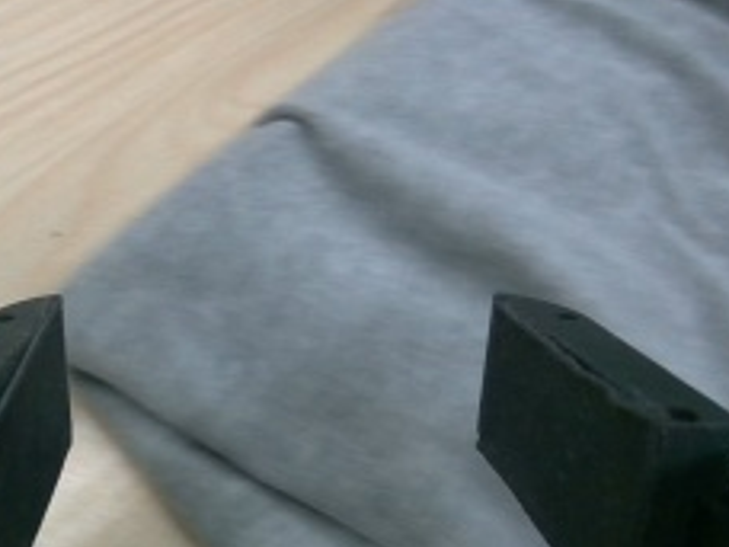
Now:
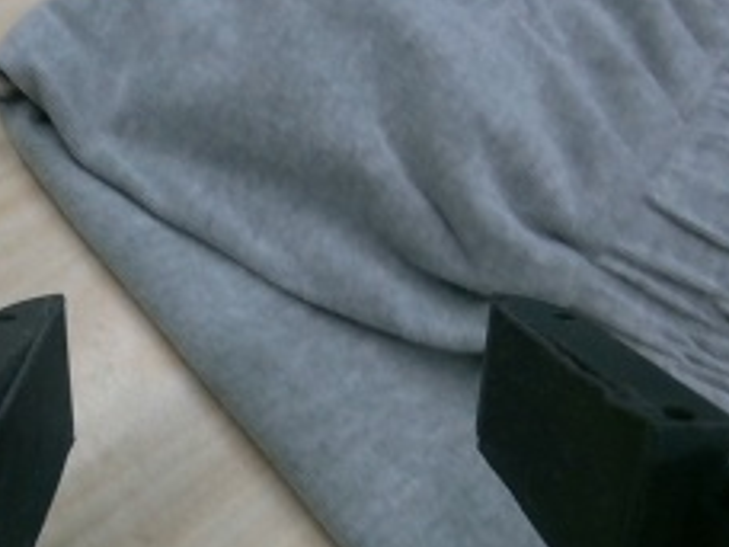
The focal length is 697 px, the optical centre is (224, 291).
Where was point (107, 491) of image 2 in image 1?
out of view
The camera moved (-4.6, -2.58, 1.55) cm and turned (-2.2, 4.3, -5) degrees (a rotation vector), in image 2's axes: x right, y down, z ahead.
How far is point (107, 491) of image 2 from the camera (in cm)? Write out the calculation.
In image 1: out of view, so can't triangulate
Depth by eye: about 13.7 cm
